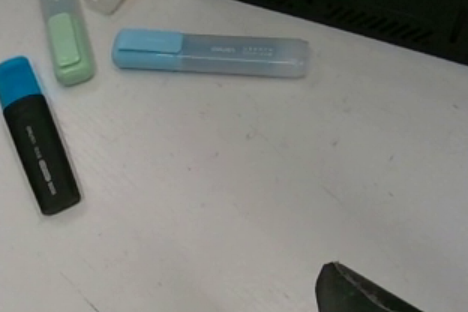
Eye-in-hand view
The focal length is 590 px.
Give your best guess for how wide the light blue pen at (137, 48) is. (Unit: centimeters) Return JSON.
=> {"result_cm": 2.1}
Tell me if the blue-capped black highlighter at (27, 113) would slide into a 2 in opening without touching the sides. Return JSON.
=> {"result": true}
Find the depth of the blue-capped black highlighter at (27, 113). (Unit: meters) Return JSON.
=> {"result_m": 0.347}
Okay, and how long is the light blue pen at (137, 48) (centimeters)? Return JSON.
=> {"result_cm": 11.5}
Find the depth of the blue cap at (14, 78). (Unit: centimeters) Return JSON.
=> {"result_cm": 35.8}
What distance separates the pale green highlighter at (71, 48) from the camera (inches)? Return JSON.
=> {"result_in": 14.1}
